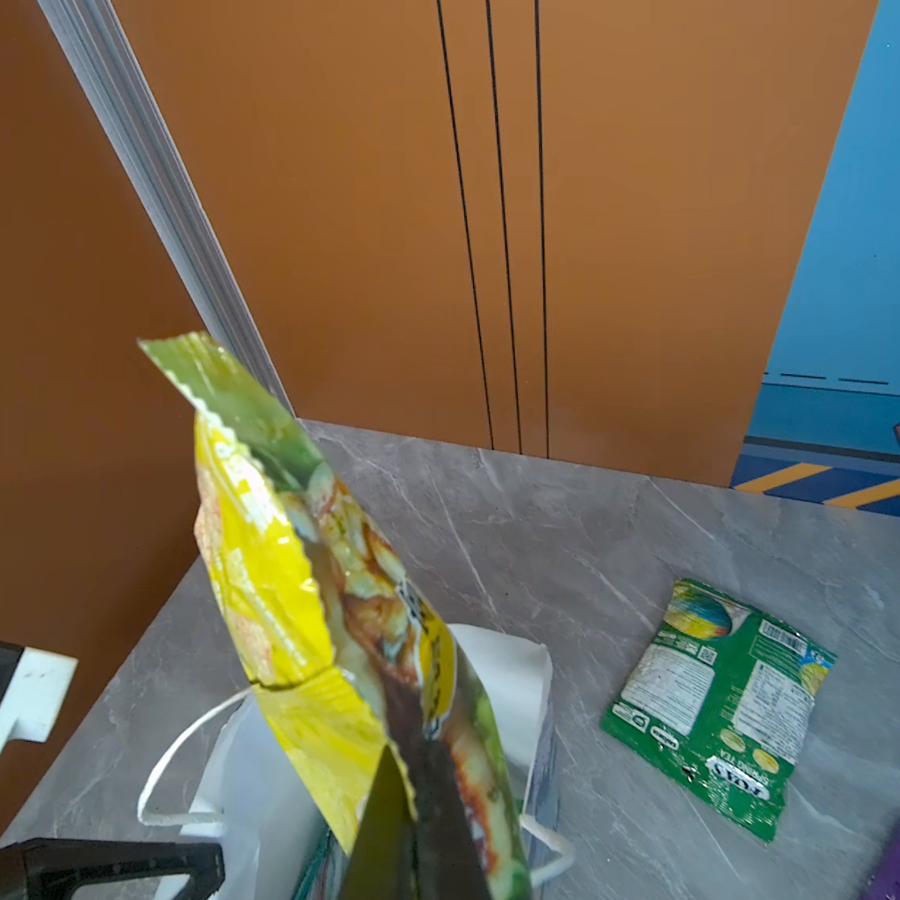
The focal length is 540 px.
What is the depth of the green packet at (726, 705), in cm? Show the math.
Actual size ≈ 15.6 cm
Edge pixels: (683, 784), (774, 618)
Size in the image = √((774 - 683)² + (784 - 618)²) = 189 px
Depth = focal length × actual size / size in the image = 540 × 15.6 / 189 = 44.6 cm
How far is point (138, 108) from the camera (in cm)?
54.8
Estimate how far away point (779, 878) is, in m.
0.388
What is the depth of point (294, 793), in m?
0.313
